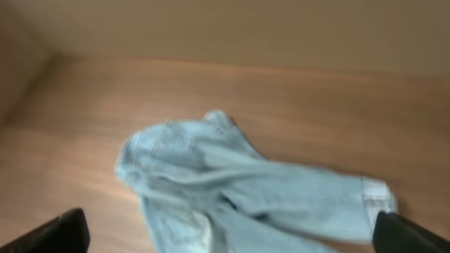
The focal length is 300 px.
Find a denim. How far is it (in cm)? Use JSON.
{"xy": [238, 206], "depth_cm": 55.7}
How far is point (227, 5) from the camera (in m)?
0.587
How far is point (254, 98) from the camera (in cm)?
68.3
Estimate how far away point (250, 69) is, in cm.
73.3
